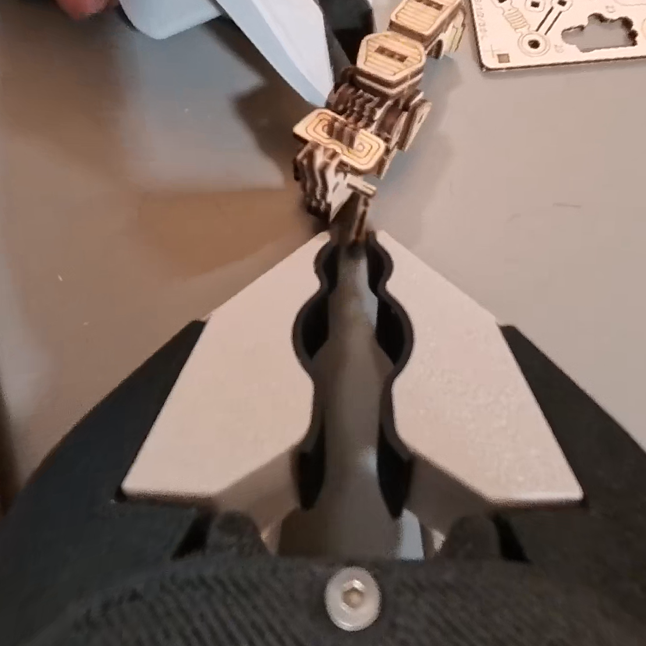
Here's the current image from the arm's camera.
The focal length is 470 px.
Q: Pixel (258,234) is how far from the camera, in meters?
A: About 0.158 meters.
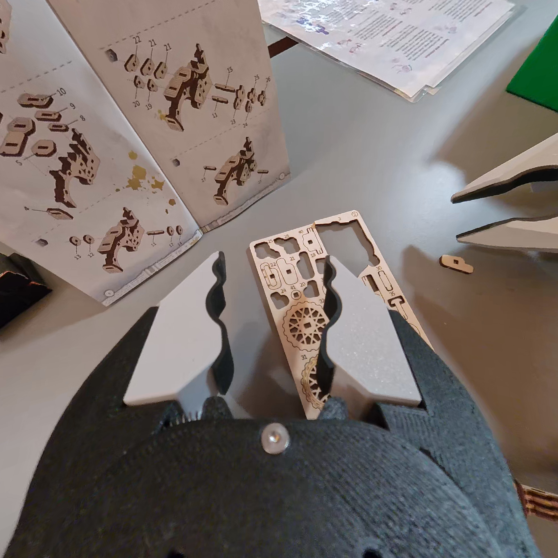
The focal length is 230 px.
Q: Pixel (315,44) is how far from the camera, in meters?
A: About 0.269 meters.
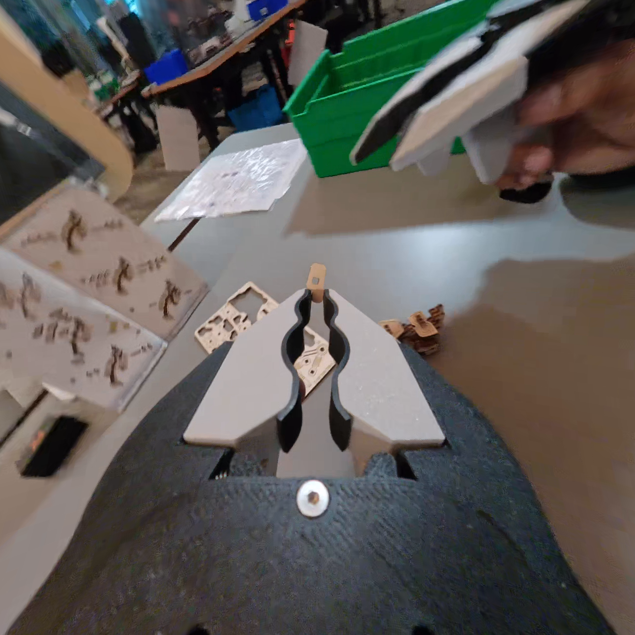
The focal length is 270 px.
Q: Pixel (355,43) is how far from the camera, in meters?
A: About 0.421 meters.
